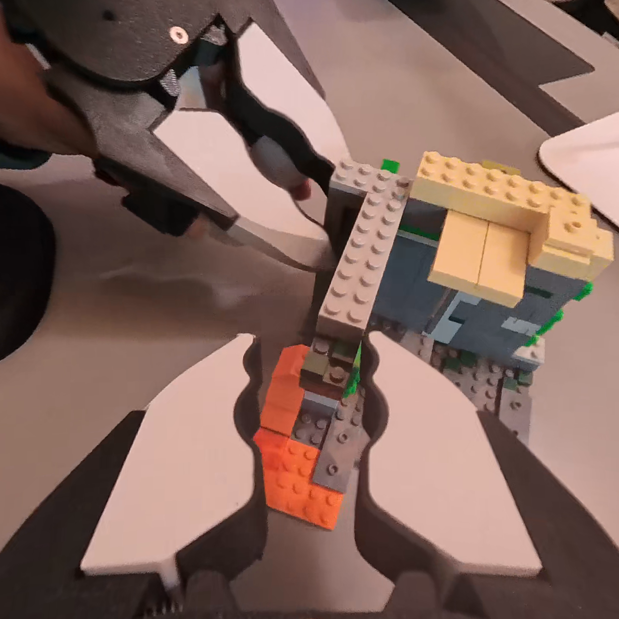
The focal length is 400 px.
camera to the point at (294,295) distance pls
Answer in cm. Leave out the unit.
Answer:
24.1
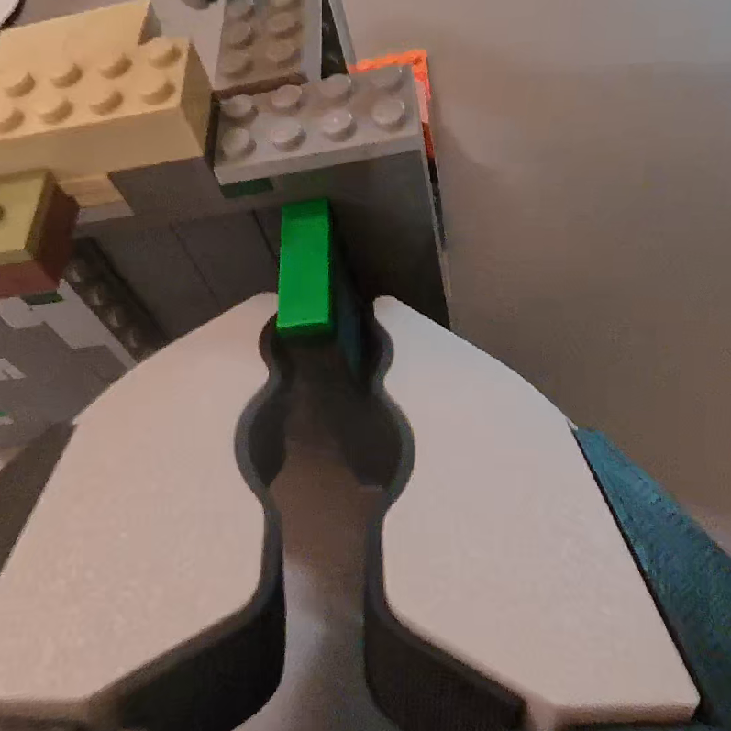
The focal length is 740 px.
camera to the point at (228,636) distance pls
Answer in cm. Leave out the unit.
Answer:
6.8
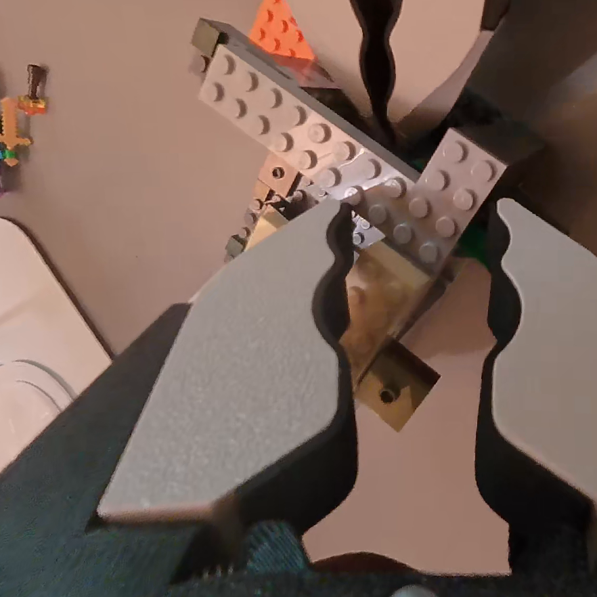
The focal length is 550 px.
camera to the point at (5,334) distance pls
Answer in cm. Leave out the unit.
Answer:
38.4
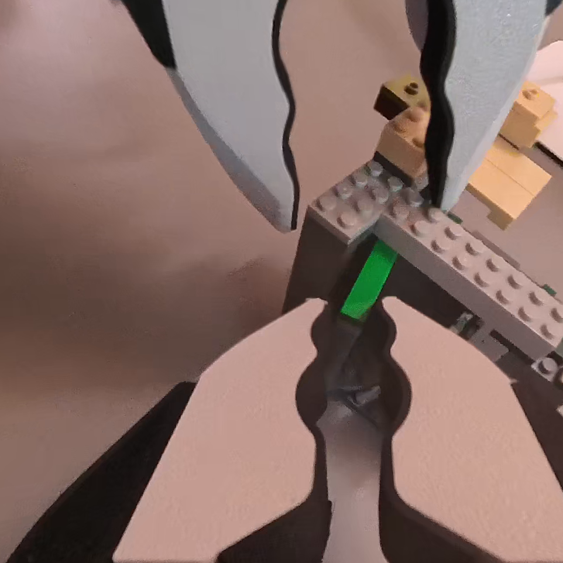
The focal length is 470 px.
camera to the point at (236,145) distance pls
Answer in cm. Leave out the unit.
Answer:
12.2
